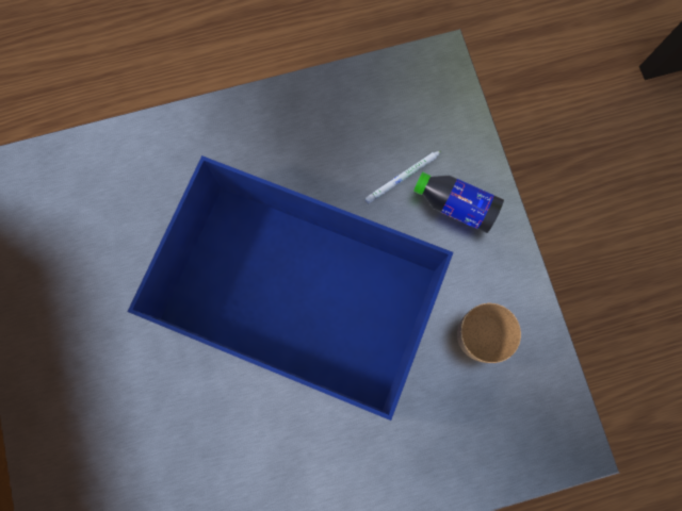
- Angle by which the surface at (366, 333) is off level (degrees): 0
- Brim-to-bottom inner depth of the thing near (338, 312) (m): 0.111
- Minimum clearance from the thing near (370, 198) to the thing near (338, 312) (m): 0.052
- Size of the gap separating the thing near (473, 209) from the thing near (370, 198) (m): 0.016
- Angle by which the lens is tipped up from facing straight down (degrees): 12
